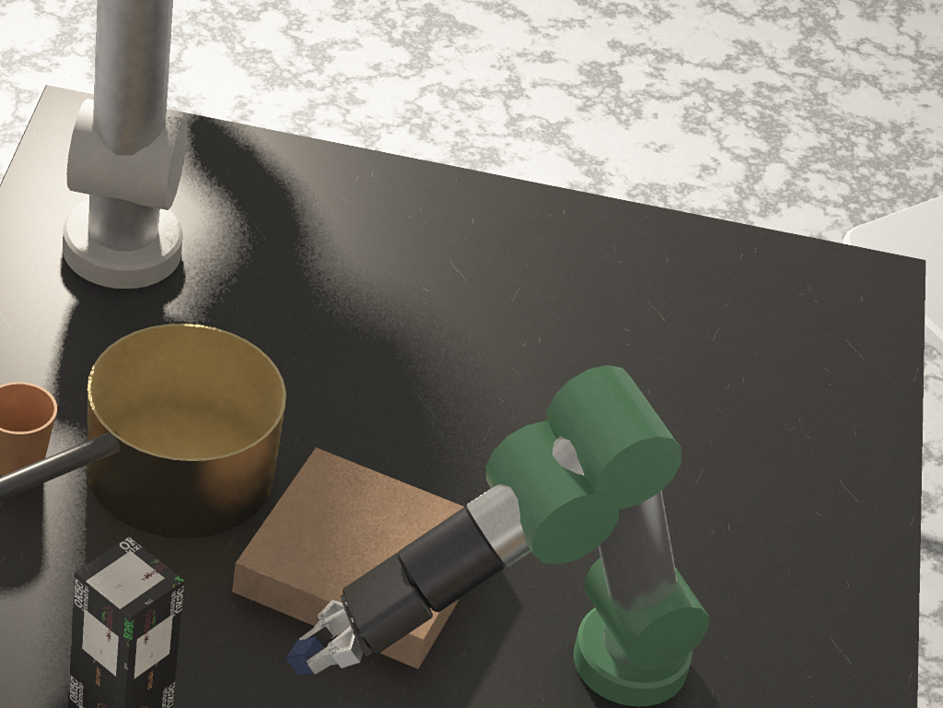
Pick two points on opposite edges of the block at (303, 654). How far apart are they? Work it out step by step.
True size ~ 3.4 cm
Edges: (297, 672), (310, 638)
Size in the image = sqrt((310 - 297)**2 + (672 - 638)**2) = 36 px
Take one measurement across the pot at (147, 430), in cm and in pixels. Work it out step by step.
True size ~ 21.6 cm
Edges: (127, 523), (170, 324)
Size in the image = sqrt((170 - 127)**2 + (523 - 324)**2) = 204 px
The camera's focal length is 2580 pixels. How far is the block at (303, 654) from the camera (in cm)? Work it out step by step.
Distance = focal length * true size / size in the image = 2580 * 3.4 / 36 = 243.7 cm
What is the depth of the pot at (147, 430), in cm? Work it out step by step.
Distance = focal length * true size / size in the image = 2580 * 21.6 / 204 = 273.2 cm
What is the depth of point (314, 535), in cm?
258.6
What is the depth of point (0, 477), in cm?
245.4
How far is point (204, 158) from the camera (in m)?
3.071
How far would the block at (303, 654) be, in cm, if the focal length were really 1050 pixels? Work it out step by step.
Distance = focal length * true size / size in the image = 1050 * 3.4 / 36 = 99.2 cm
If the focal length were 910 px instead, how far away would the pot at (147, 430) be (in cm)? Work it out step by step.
Distance = focal length * true size / size in the image = 910 * 21.6 / 204 = 96.4 cm
